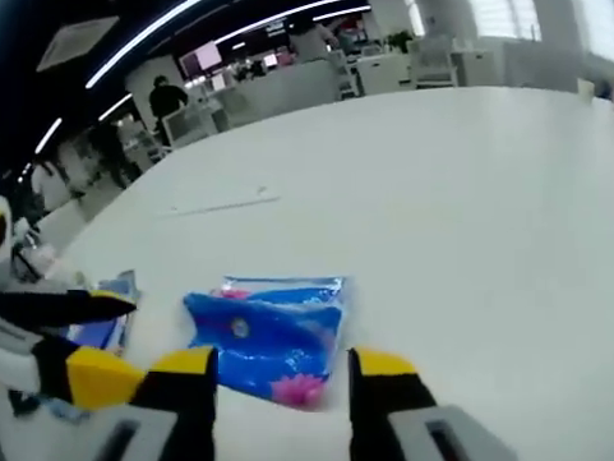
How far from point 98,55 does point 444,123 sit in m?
5.019

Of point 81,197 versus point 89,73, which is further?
point 81,197

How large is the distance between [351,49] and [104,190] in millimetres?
5191

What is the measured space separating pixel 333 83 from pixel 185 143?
2.043 metres

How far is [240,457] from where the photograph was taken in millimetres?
125

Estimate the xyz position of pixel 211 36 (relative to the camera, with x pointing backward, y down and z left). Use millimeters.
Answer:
(-4020, -3873, 1782)

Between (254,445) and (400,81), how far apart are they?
309.2 cm

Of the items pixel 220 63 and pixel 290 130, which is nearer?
pixel 290 130

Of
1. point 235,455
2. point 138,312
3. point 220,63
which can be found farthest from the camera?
point 220,63

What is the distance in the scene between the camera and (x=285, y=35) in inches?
101.58

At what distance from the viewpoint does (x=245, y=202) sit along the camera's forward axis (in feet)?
1.354

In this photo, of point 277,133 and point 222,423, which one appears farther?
point 277,133

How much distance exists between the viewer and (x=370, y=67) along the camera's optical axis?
7.905 ft

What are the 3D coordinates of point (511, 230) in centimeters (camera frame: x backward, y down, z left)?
(-21.0, -0.1, -20.5)

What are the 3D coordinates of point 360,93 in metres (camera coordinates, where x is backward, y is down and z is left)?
(-2.603, -1.476, -0.609)

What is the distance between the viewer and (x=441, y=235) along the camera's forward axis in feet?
0.783

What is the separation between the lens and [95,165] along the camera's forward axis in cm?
394.7

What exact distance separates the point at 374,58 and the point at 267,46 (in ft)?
4.308

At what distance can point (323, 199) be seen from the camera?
351 mm

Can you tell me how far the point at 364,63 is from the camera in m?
2.396

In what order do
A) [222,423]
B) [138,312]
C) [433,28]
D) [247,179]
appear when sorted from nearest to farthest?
[222,423]
[138,312]
[247,179]
[433,28]

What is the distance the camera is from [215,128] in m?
3.301

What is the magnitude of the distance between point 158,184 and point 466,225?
0.777 meters
